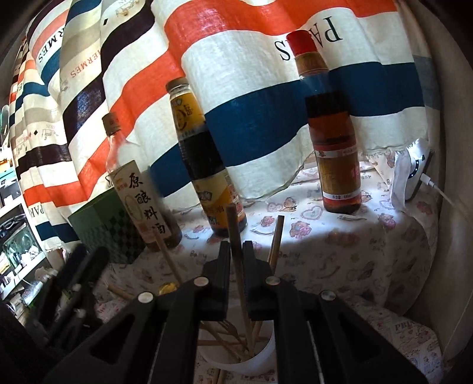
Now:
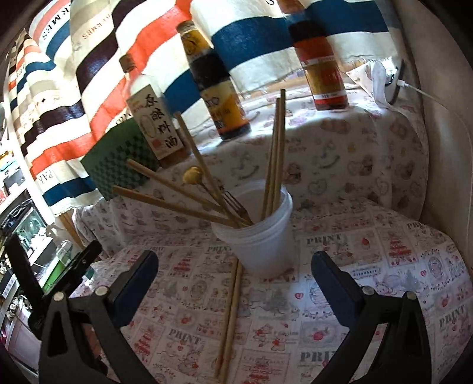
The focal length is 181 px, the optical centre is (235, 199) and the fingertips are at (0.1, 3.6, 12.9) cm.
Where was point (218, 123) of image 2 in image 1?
[210, 218]
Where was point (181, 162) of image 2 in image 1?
[169, 251]
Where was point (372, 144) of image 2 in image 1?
[377, 252]
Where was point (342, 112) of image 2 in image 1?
[352, 221]
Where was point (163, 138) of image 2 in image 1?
[150, 224]
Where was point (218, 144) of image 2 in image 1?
[209, 239]
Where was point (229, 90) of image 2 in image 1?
[224, 182]
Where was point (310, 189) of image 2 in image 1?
[303, 292]
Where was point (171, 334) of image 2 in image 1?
out of view
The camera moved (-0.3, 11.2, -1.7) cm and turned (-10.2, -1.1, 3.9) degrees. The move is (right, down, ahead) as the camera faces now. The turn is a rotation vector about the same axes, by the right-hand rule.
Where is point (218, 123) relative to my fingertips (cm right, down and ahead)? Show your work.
In image 1: (210, 218)
Lens distortion: too large to triangulate
Depth ≈ 28.7 cm
Right of the camera ≈ -2.8 cm
Down from the camera ≈ -13.0 cm
From the fingertips = (right, down, depth) - fingertips = (-2.8, -13.0, 28.7) - (0.1, 3.6, 12.9) = (-2.9, -16.6, 15.8) cm
Between the fingers? no
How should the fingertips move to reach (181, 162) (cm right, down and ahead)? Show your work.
In image 1: (169, 251)
Lens distortion: too large to triangulate
Depth ≈ 31.6 cm
Right of the camera ≈ -9.8 cm
Down from the camera ≈ -6.7 cm
From the fingertips = (right, down, depth) - fingertips = (-9.8, -6.7, 31.6) - (0.1, 3.6, 12.9) = (-9.9, -10.3, 18.7) cm
Between the fingers? no
